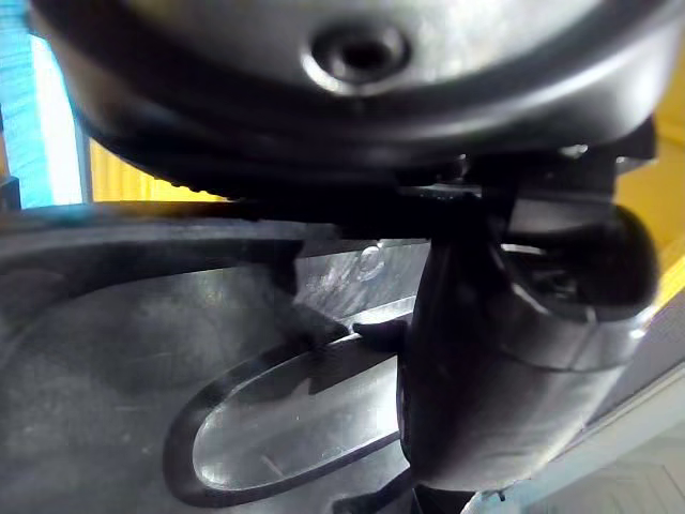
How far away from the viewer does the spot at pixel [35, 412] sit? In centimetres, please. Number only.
6.3

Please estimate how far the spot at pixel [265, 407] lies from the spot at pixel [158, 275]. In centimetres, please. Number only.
5.1

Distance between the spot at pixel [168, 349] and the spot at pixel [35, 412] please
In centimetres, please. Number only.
2.6

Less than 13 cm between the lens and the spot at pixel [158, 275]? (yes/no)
yes

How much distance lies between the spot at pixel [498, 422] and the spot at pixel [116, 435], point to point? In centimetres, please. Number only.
8.4

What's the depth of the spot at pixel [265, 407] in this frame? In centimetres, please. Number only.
9.3

